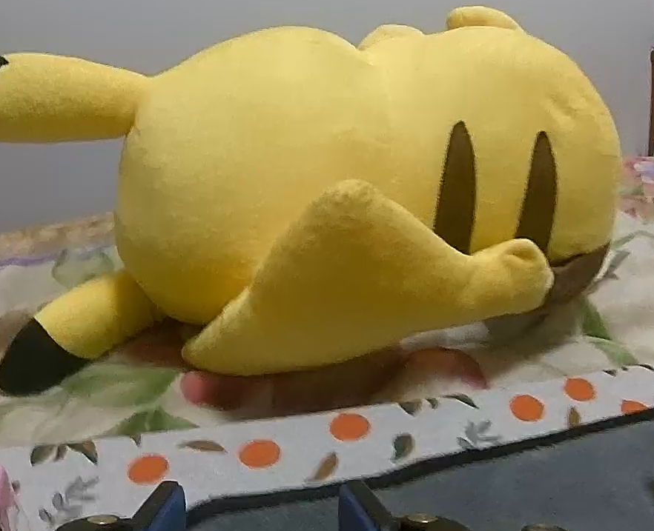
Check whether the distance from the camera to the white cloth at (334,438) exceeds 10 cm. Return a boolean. true
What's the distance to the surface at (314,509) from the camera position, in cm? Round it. approximately 22 cm
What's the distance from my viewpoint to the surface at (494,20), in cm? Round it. approximately 43 cm
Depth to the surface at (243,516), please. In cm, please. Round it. approximately 21 cm
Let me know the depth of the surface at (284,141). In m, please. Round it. approximately 0.32 m
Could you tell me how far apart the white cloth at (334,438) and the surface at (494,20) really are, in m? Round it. approximately 0.37 m
